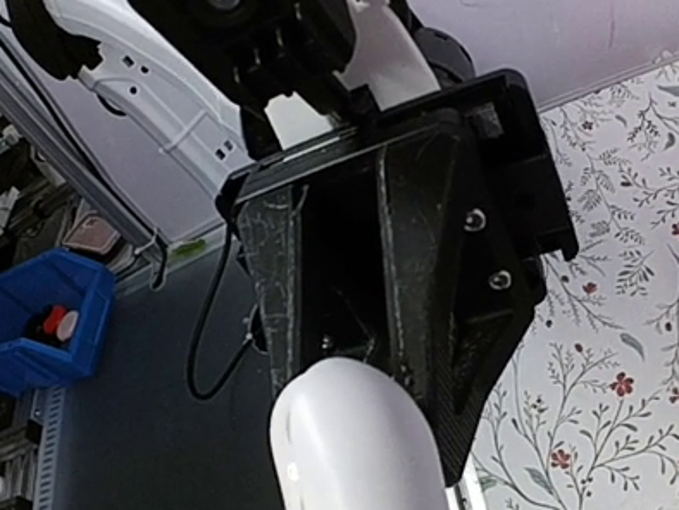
How far away from the viewer does the spot at pixel 350,459 sit? Reply in plain English. Answer: Along the camera's viewing axis, the spot at pixel 350,459 is 0.079 m out.
Find the distance between the spot at pixel 535,178 and the spot at pixel 400,157. Reply in plain English. Answer: The actual distance between the spot at pixel 535,178 and the spot at pixel 400,157 is close to 0.044 m.
Need depth of the spot at pixel 648,124 from the camera. Reply in plain English. Answer: The distance from the camera to the spot at pixel 648,124 is 0.562 m.
what depth is the spot at pixel 640,114 at
Reply in plain English. Answer: Along the camera's viewing axis, the spot at pixel 640,114 is 0.576 m out.
